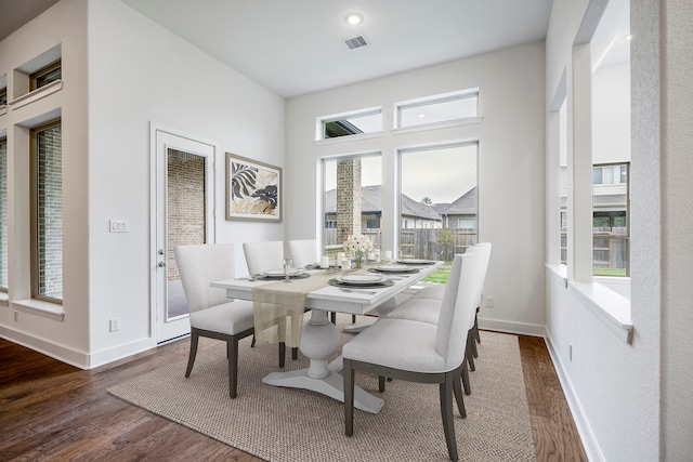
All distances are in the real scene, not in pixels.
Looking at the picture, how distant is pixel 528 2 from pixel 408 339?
3042 mm

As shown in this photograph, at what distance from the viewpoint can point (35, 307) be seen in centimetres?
307

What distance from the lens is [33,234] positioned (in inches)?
135

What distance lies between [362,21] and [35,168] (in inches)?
143

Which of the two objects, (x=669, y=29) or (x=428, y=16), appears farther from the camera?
(x=428, y=16)

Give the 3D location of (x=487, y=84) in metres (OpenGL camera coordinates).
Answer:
(1.58, 1.63, -3.72)

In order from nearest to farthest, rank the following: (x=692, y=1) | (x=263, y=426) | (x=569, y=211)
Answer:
(x=692, y=1)
(x=263, y=426)
(x=569, y=211)

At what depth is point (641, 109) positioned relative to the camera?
1066mm

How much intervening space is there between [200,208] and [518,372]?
3428 mm

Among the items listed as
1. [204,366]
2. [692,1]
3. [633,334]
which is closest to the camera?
[692,1]

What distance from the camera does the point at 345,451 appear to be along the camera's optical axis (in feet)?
5.31

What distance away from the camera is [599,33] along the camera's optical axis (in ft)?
8.61

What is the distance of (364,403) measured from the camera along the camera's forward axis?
2.00 m

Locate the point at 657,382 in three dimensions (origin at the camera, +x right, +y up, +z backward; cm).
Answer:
(88, -43, -94)

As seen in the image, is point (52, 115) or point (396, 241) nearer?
point (52, 115)

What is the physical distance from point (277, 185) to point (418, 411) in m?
3.63

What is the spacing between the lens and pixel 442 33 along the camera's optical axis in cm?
333

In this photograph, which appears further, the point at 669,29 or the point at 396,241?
the point at 396,241

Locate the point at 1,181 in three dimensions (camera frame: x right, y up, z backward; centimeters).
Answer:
(-396, 57, -383)

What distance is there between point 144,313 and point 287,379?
1716 millimetres

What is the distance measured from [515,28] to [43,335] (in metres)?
5.30

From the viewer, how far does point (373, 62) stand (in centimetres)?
391

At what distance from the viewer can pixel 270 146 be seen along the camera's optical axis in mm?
4723
